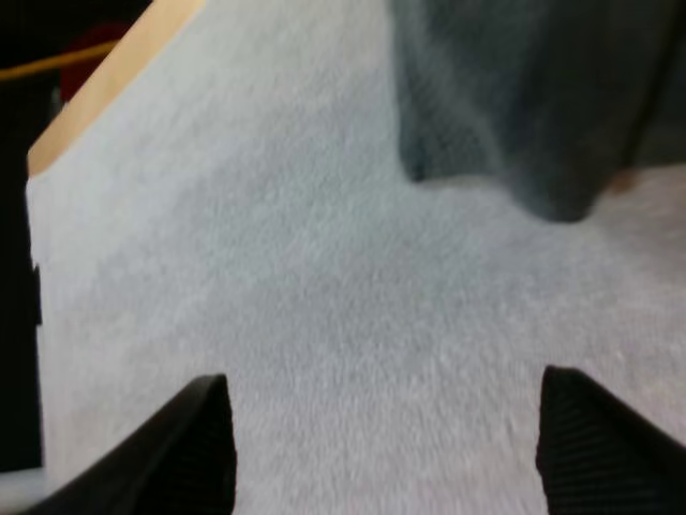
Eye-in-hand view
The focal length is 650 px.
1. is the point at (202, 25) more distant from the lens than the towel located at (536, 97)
Yes
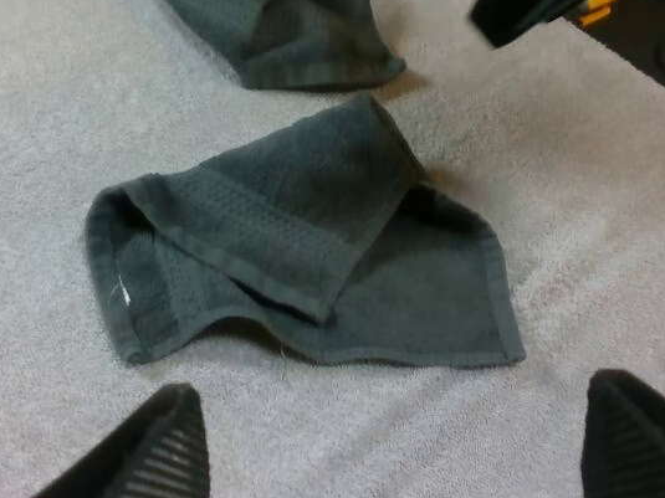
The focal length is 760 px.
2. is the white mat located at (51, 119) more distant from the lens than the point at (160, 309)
Yes
